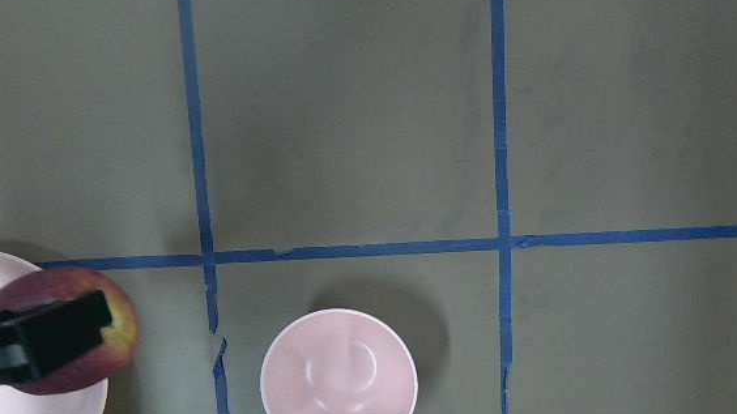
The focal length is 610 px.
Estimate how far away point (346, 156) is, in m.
0.48
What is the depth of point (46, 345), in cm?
34.1
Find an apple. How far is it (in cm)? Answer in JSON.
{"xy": [115, 337], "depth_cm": 43.3}
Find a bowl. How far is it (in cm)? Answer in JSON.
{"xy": [337, 387], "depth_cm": 51.2}
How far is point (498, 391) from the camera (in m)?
0.52
